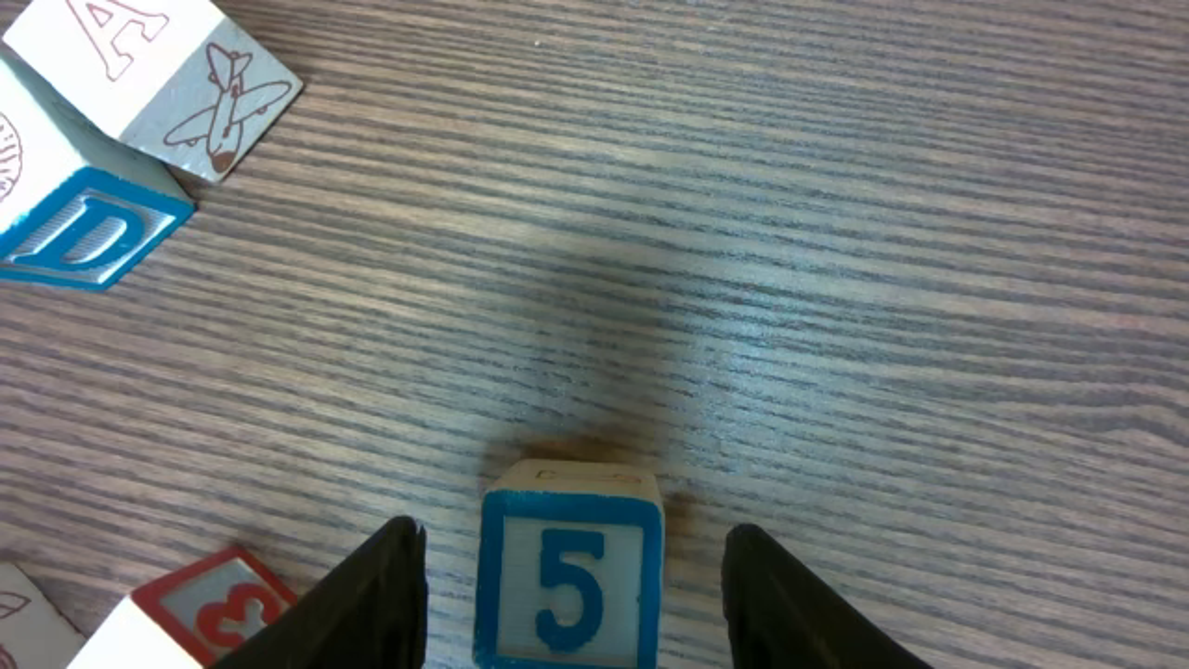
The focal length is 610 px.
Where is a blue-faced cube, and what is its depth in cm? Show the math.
Pixel: (571, 547)
Endpoints: (479, 563), (659, 570)
Span in pixels = sqrt((659 - 479)**2 + (570 - 563)**2) = 180 px
Physical span ~ 2.8 cm
Depth = focal length * physical span / span in pixels = 610 * 2.8 / 180 = 9.5 cm
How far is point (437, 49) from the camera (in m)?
0.136
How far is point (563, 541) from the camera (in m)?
0.094
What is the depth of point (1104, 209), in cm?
12.6
